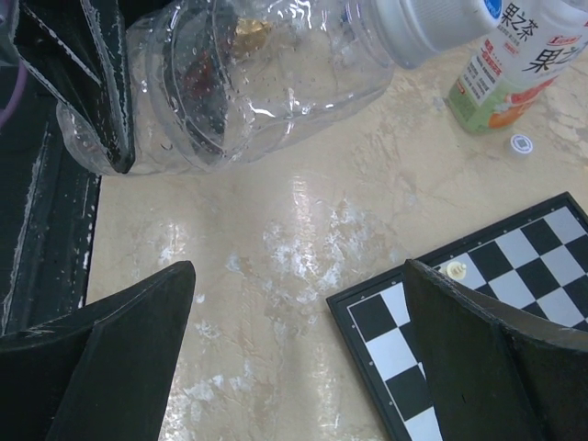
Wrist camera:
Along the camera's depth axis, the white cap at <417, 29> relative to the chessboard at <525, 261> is closer.
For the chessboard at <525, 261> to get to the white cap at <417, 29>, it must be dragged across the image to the left.
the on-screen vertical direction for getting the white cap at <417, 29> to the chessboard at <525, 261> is down
